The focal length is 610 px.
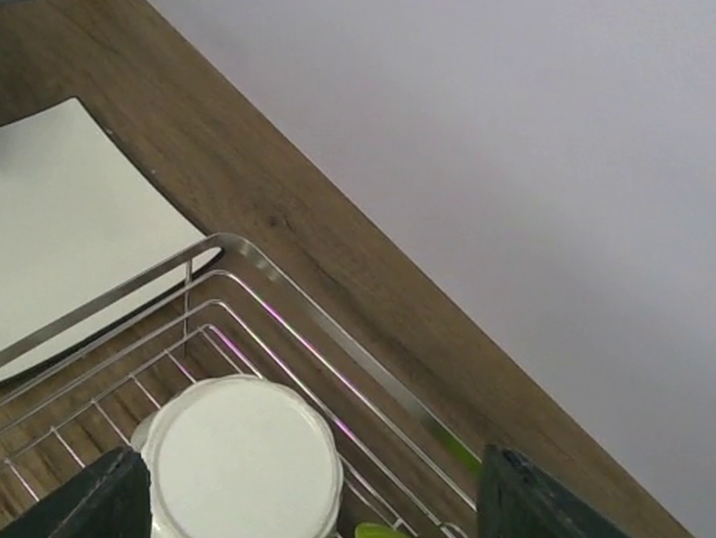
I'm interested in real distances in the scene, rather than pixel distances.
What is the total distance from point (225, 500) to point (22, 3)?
0.582 m

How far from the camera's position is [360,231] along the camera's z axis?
0.597 meters

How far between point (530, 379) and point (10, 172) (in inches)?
19.31

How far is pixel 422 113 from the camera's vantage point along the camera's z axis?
0.520m

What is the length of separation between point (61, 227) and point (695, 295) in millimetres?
479

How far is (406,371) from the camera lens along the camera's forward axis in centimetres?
51.6

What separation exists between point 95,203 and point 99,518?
0.475 meters

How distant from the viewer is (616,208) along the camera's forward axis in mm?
449

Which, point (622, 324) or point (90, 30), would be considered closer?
point (622, 324)

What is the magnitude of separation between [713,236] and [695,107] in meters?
0.086

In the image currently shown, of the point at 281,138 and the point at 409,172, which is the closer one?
the point at 409,172

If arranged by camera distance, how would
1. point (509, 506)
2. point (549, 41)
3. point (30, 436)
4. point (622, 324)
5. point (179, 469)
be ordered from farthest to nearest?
1. point (622, 324)
2. point (549, 41)
3. point (30, 436)
4. point (179, 469)
5. point (509, 506)

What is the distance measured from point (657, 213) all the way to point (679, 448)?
0.200 meters

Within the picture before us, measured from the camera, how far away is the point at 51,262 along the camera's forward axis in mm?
450

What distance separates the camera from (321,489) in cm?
35.0

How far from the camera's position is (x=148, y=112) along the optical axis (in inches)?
23.12

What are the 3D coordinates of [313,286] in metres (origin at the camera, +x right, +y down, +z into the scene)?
(-0.040, 0.015, 0.534)

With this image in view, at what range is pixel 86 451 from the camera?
38.0cm

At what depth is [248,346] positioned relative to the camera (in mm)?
473

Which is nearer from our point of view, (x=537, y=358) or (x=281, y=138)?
(x=537, y=358)

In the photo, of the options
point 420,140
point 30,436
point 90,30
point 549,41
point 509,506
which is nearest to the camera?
point 509,506

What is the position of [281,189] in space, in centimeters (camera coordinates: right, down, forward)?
(-7.6, -7.8, 59.1)

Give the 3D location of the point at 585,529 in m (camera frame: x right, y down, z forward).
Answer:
(0.025, 0.028, 0.068)
